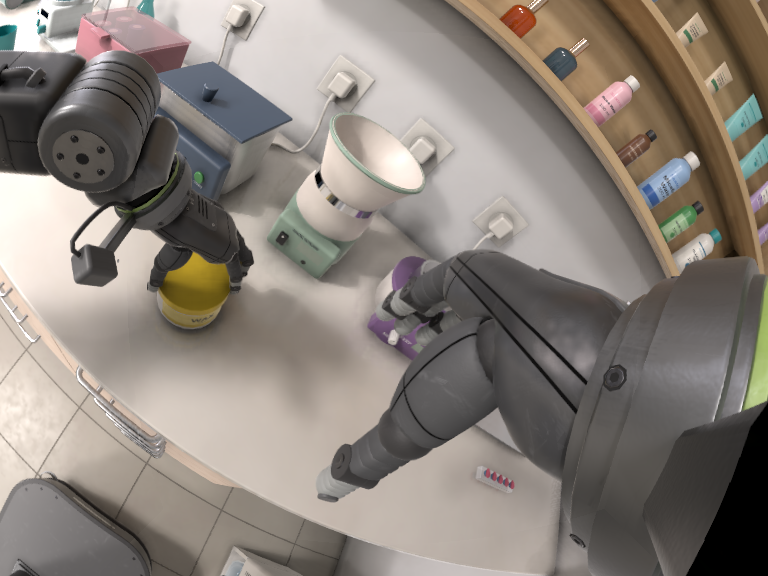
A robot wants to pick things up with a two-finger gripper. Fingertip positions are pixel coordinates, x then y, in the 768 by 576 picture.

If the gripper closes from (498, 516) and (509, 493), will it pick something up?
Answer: No

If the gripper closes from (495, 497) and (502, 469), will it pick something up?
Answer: Yes

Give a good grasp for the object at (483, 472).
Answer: [[483, 491], [497, 471]]

